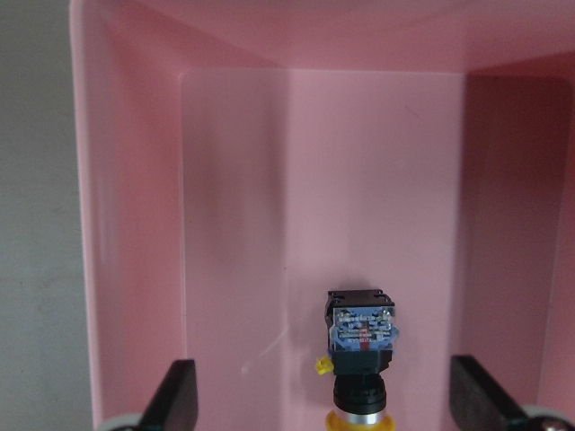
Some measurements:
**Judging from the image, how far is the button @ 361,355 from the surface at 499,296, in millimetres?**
I get 93 millimetres.

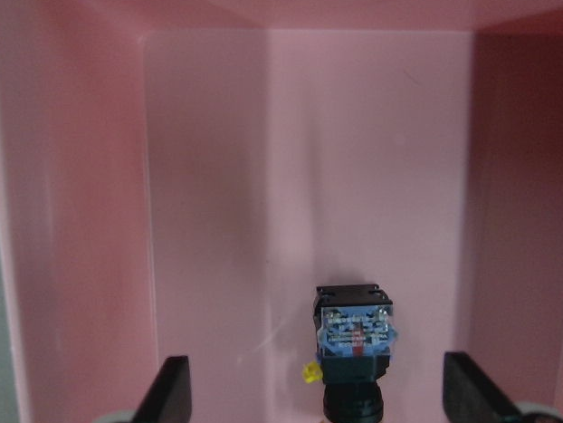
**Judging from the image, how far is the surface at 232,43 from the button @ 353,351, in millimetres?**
I get 149 millimetres.

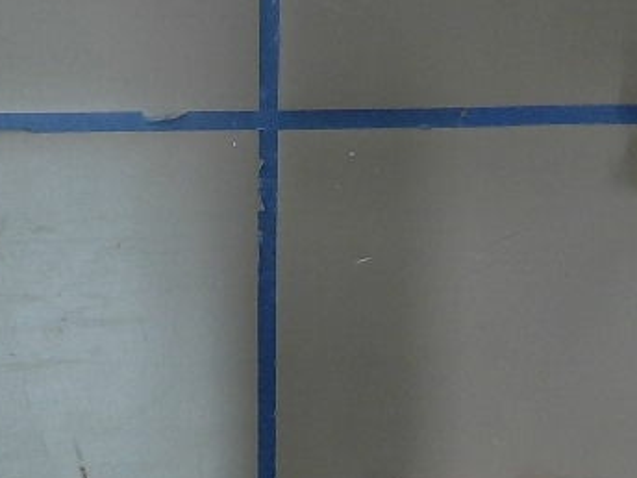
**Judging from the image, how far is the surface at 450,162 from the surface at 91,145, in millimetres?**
I get 184 millimetres.

